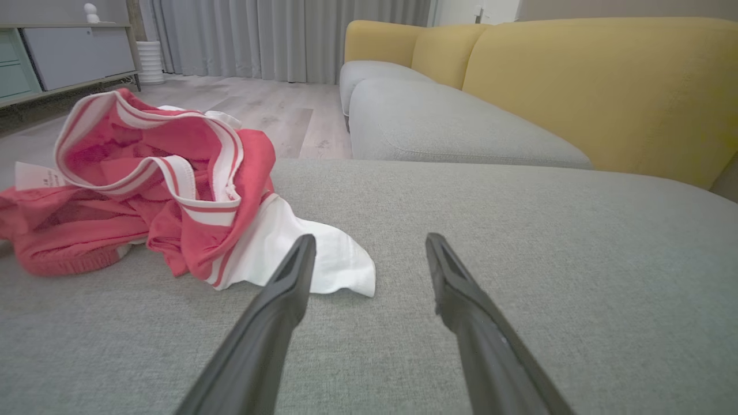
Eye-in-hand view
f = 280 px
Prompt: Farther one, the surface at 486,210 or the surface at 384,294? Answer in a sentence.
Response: The surface at 486,210 is the farther one.

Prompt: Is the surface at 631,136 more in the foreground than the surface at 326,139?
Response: yes

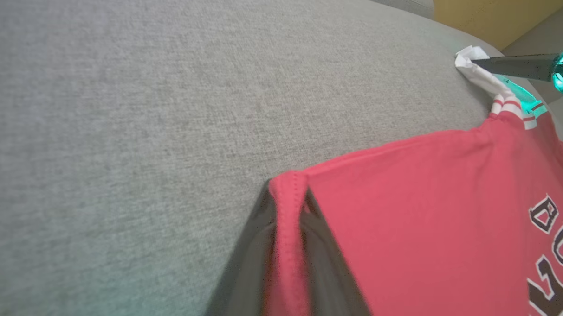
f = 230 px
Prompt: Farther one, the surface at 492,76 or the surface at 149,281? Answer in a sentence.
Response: The surface at 492,76 is the farther one.

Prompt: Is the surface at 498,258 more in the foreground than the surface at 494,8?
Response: yes

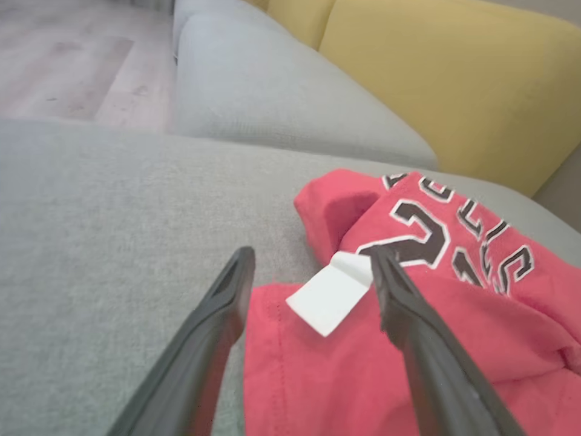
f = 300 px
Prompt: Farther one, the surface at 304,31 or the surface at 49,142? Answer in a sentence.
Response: The surface at 304,31 is the farther one.

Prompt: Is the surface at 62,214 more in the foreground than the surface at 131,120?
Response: yes

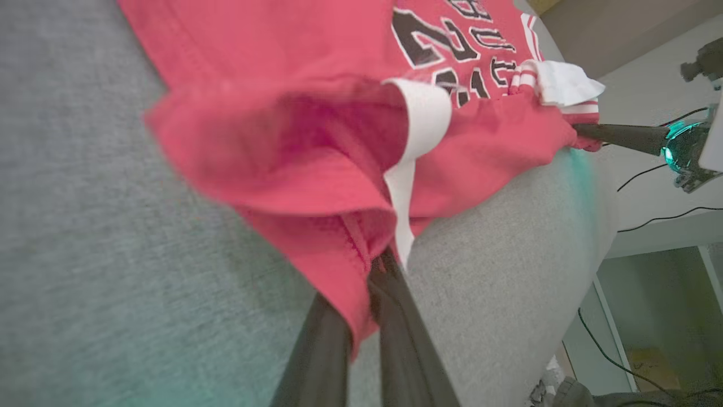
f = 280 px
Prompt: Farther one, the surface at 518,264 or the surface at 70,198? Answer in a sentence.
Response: The surface at 518,264 is the farther one.

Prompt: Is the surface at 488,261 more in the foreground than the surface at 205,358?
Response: no

